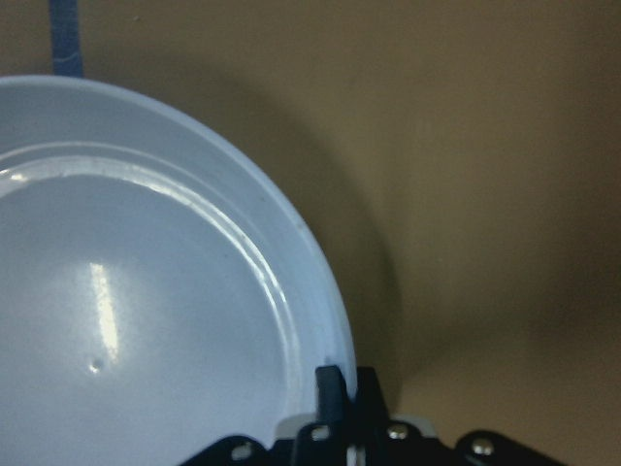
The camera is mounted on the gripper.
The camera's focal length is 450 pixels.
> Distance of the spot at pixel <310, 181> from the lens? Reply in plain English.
6.2 inches from the camera.
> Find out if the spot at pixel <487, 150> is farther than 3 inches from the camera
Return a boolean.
True
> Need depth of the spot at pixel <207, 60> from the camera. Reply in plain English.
Close to 6.0 inches.
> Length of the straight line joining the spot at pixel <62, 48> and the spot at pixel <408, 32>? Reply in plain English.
My estimate is 4.6 inches.
